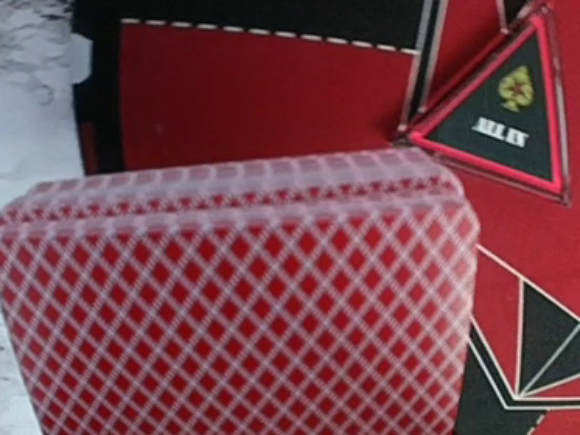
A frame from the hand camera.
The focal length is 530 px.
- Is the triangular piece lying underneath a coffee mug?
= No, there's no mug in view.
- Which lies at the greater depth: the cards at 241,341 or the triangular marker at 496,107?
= triangular marker
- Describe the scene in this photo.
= A large block of playing cards with a red and white crisscross back fills the lower left, close to the camera. Behind it is a red and black mat with white lines, and a triangular piece with a pinkish-red border, a spade symbol and the words "ALL IN" sits at the upper right. A pale whitish surface shows along the left edge.
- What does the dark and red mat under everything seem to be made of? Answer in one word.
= Fabric
